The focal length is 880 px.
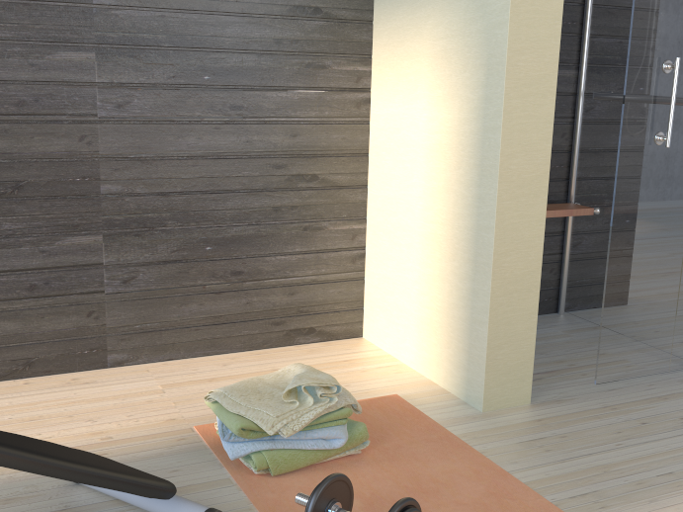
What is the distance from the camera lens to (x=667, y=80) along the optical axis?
9.71 feet

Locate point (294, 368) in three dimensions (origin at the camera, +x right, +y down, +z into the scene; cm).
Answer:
(-15, 35, 273)

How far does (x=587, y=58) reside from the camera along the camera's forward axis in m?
3.81

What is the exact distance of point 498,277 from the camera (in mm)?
2788

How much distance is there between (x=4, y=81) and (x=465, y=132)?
1.49 meters

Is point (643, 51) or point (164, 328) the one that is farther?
point (164, 328)

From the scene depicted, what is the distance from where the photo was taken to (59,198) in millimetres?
3024

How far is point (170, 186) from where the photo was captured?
10.4 ft

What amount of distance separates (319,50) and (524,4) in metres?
0.93

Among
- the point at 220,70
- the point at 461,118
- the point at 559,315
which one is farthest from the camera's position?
the point at 559,315

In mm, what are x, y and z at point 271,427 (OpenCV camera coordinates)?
(-190, 467, 2379)

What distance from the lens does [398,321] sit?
3.36 m

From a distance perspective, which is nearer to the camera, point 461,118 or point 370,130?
point 461,118

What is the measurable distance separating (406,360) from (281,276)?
1.93 ft

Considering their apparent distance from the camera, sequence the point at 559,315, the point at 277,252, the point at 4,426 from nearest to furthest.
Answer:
the point at 4,426, the point at 277,252, the point at 559,315

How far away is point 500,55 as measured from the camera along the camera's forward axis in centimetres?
266

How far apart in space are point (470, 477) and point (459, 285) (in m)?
0.75

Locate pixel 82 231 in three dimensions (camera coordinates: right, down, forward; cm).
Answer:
(-90, -8, 308)

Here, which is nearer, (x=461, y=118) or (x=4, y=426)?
(x=4, y=426)

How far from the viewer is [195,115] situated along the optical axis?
3.16m

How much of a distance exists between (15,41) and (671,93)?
216 cm

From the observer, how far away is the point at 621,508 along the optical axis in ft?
7.39

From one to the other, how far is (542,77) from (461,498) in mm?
1297
